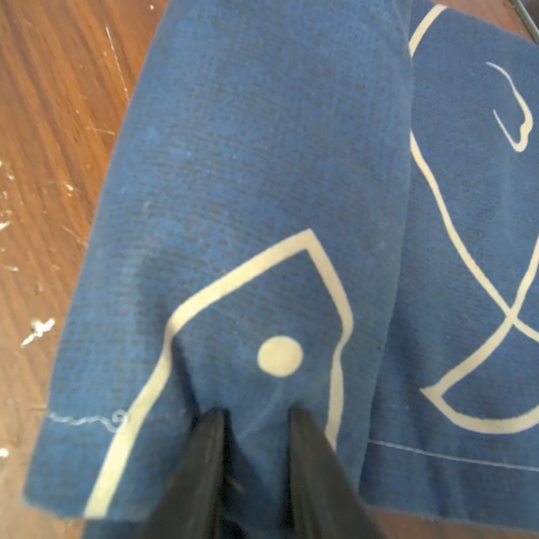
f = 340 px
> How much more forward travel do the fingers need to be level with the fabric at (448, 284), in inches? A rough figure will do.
2 inches
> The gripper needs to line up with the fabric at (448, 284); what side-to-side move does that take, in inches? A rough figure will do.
4 inches to the right
